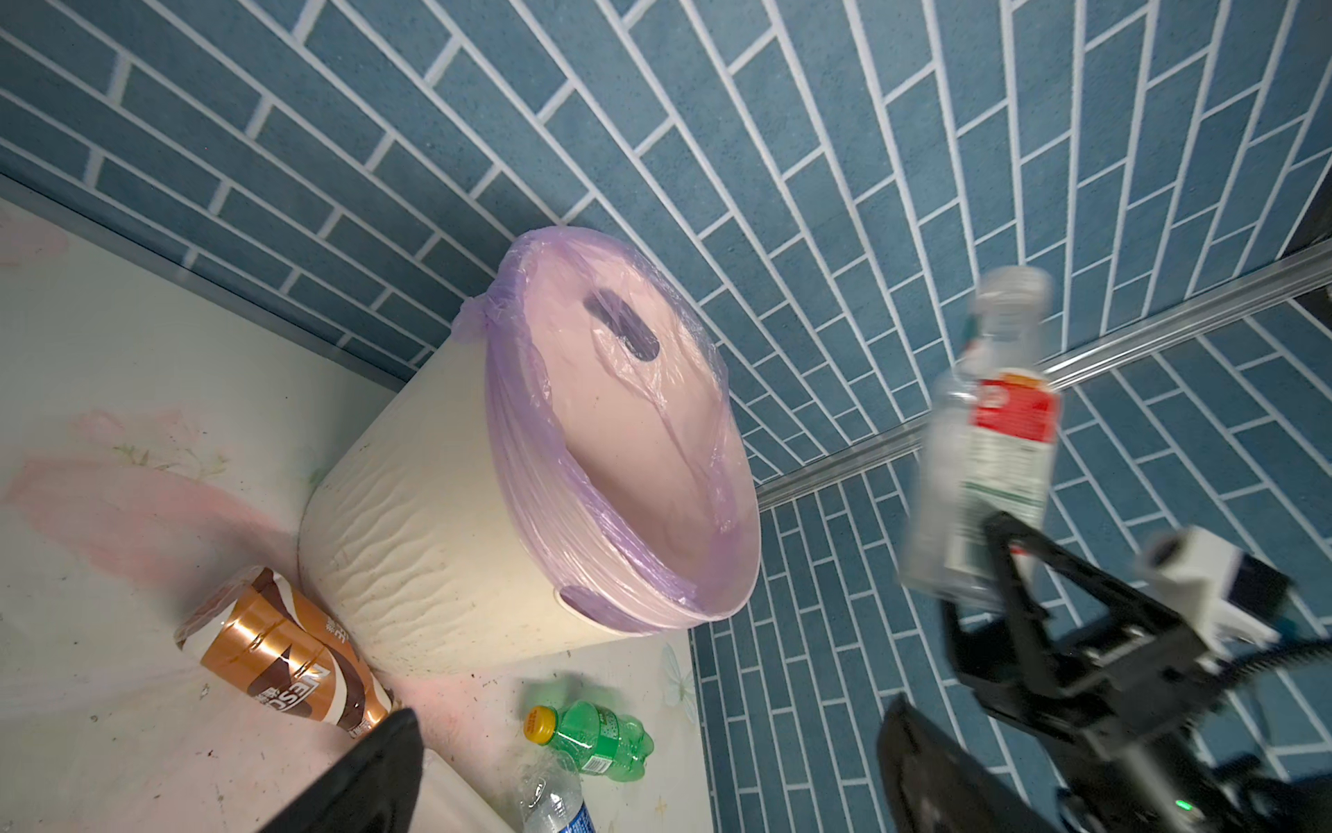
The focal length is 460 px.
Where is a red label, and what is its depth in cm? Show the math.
Location: (1015, 403)
Endpoints: (1011, 435), (1023, 377)
Span in pixels = sqrt((1023 - 1011)**2 + (435 - 377)**2) = 59 px
Physical span ~ 3.2 cm
Depth = focal length * physical span / span in pixels = 460 * 3.2 / 59 = 24.9 cm
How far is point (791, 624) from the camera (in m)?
0.766
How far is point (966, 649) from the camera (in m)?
0.276
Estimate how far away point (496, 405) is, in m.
0.223
